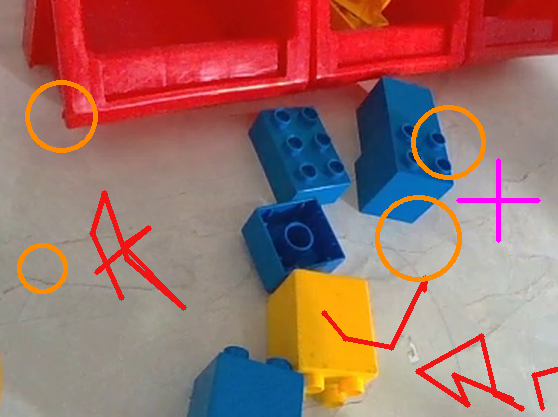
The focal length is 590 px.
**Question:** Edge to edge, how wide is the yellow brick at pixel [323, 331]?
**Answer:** 43 millimetres

